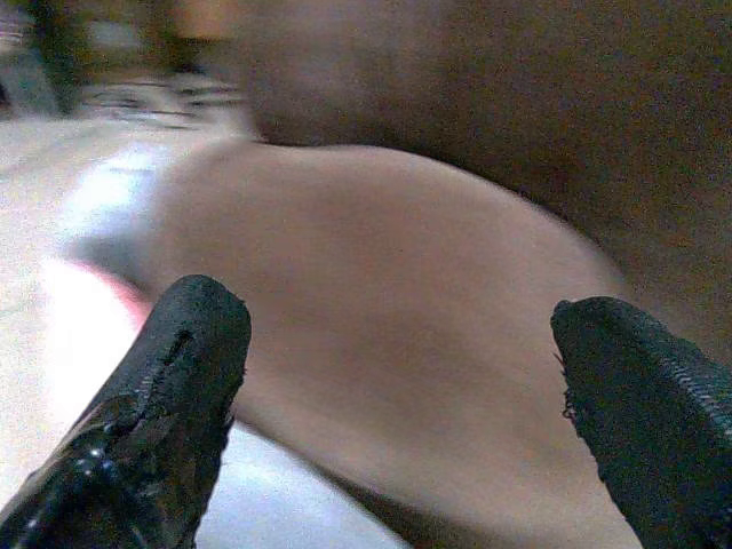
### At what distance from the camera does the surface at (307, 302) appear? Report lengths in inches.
18.0 inches

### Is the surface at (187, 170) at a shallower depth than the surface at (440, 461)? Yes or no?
No

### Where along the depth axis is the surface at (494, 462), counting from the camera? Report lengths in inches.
14.6 inches

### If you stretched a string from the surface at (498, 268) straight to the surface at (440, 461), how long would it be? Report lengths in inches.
9.4 inches

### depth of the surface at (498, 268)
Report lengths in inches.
20.8 inches

